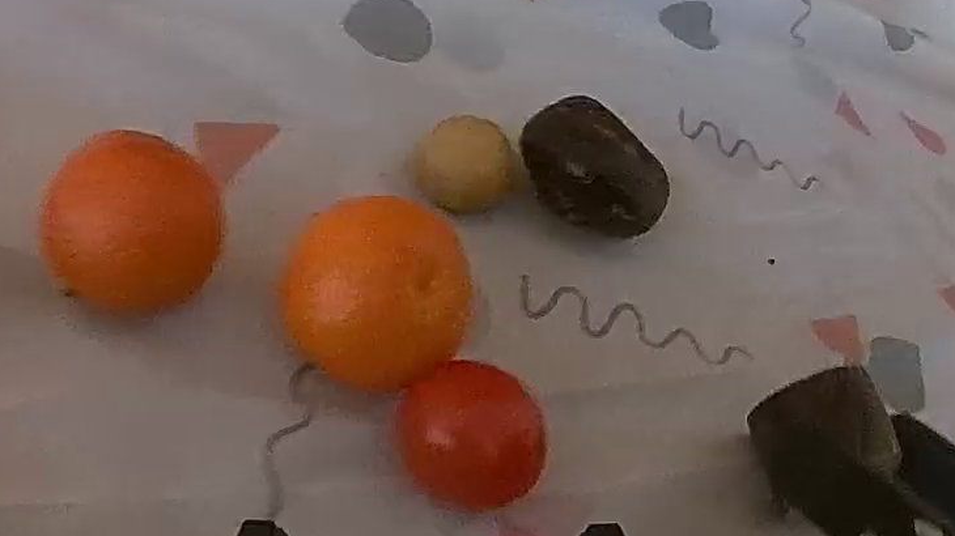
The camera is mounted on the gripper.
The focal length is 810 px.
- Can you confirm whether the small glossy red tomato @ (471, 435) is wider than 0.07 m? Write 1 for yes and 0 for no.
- 0
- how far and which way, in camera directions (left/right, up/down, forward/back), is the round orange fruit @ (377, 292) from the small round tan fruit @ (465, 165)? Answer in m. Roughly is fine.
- 0.02 m to the left; 0.04 m down; 0.05 m back
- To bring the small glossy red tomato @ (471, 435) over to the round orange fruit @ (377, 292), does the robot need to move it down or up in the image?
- Up
